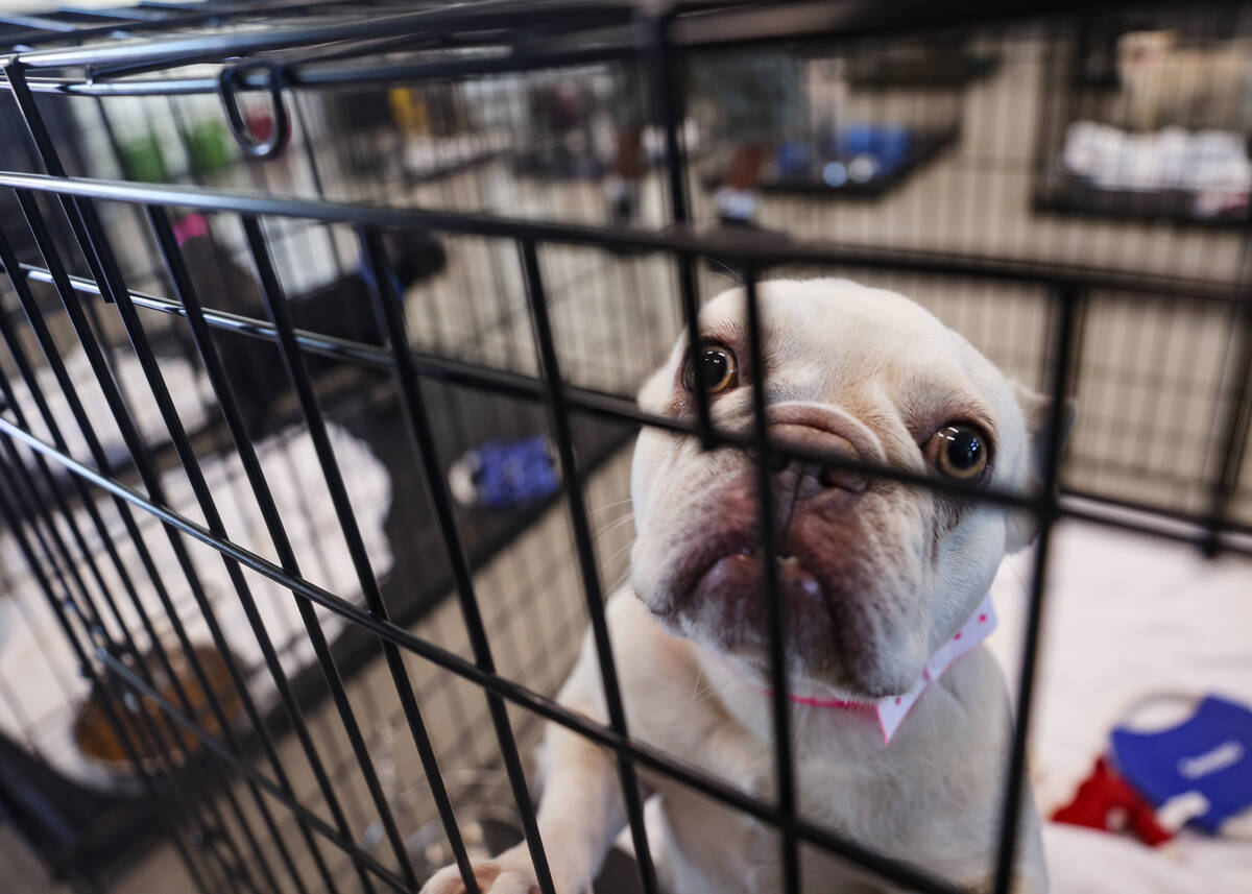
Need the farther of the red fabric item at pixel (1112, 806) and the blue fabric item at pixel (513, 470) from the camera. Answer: The blue fabric item
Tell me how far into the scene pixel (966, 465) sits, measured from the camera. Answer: ~48.4 cm
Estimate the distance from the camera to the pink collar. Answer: ~52.5 cm
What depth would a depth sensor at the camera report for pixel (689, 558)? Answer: ~42.1 cm
